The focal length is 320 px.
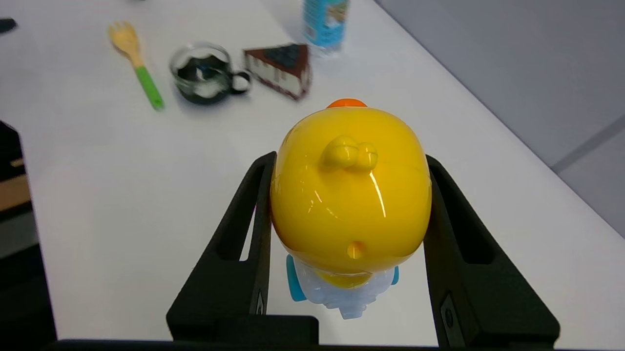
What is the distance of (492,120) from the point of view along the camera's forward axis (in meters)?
0.52

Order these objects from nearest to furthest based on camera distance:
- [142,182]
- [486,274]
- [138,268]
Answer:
[486,274] < [138,268] < [142,182]

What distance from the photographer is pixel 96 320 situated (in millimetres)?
296

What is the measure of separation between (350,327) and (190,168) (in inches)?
10.26

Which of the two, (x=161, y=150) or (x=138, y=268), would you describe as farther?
(x=161, y=150)

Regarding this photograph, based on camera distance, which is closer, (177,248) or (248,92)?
(177,248)

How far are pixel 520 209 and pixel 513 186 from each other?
0.117 feet

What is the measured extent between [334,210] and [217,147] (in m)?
0.35

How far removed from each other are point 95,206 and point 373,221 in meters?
0.36

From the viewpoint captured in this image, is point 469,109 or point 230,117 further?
point 469,109

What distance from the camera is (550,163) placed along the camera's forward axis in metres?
0.46

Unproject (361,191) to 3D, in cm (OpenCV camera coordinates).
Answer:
(1.4, 0.3, 9.5)

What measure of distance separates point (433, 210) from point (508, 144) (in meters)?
0.47

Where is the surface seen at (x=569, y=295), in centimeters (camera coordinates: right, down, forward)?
(30.3, 13.8, 37.6)

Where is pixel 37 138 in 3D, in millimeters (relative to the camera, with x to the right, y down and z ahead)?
(-335, -50, 380)

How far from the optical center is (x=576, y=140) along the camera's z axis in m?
0.42

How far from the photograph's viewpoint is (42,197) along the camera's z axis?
13.56 inches

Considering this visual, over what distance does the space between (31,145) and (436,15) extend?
24.04 inches

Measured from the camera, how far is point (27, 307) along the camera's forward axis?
1.329 feet

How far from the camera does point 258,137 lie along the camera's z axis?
43.4cm

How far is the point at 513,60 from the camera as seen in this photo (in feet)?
1.47

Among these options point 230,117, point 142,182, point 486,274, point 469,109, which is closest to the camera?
point 486,274

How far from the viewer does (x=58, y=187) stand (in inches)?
13.87
